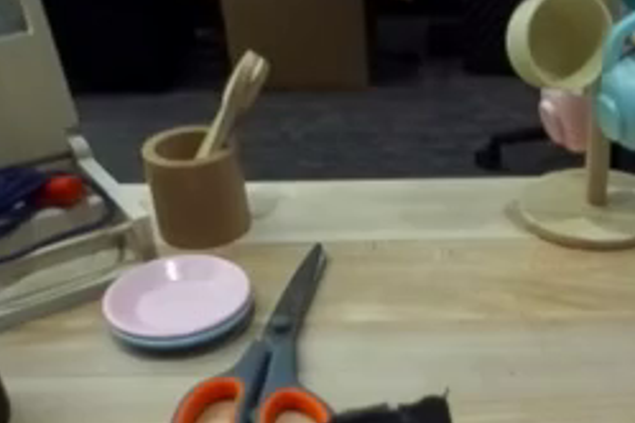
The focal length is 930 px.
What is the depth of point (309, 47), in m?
3.158
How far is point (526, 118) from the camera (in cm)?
303.1
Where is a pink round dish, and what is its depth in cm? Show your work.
Location: (179, 294)
Edge pixels: (102, 308), (248, 284)
Size in pixels = √((248 - 102)² + (308 - 284)²) = 148 px
True size ≈ 7.9 cm
Distance = focal length × true size / size in pixels = 930 × 7.9 / 148 = 49.6 cm
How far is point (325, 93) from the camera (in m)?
3.216
